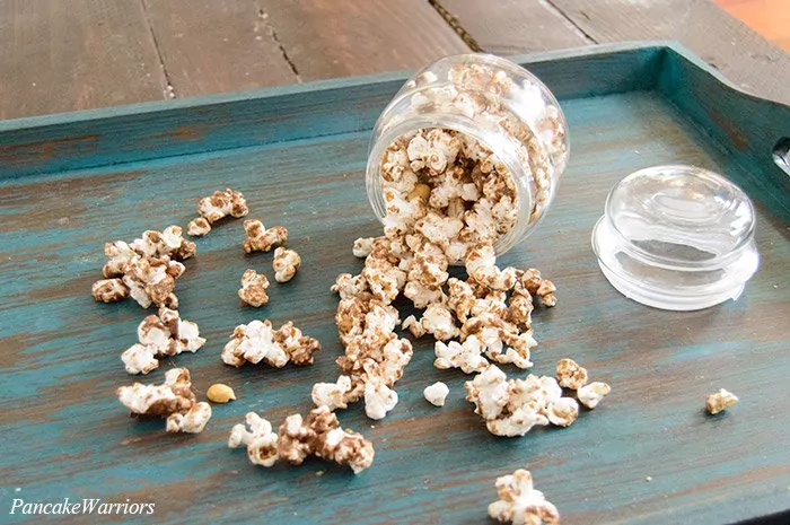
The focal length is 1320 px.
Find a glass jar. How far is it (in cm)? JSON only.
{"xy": [485, 121], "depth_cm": 69.6}
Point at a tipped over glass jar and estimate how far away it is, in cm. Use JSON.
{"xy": [467, 154], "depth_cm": 70.4}
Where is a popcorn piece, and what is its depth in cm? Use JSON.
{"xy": [303, 440], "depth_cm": 61.8}
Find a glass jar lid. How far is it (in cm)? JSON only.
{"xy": [677, 238], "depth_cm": 73.7}
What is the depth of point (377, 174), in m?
0.717
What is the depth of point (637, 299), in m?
0.709
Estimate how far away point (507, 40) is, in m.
0.971
